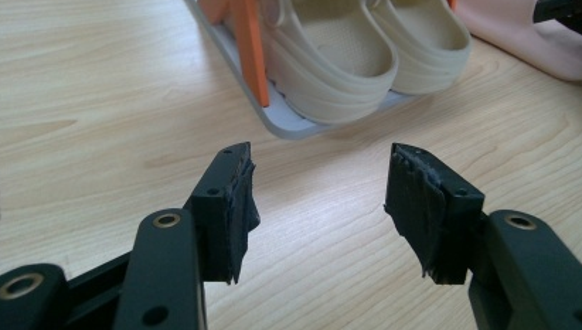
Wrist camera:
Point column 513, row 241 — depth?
0.06 meters
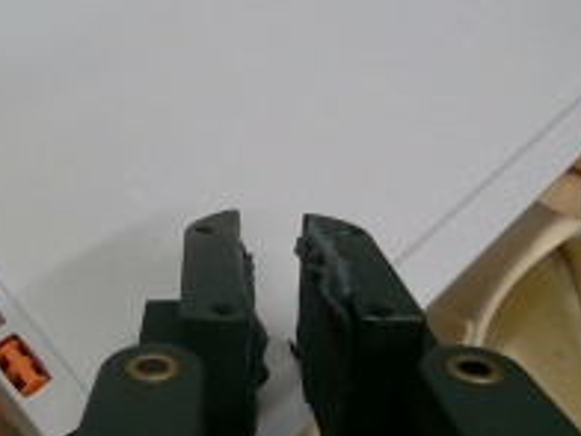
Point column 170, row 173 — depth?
0.12 meters
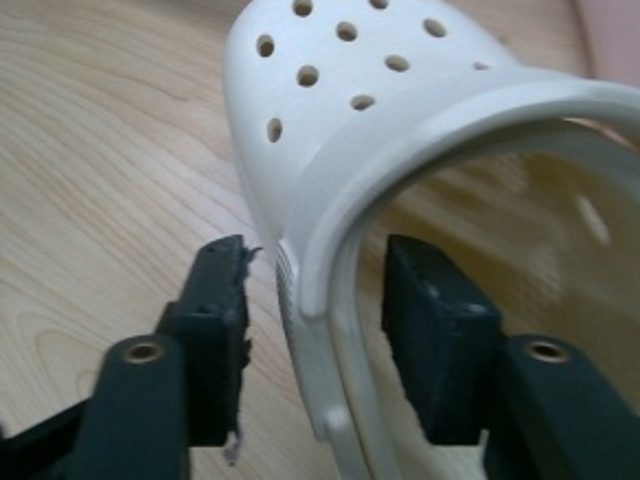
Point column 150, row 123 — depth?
0.24 meters
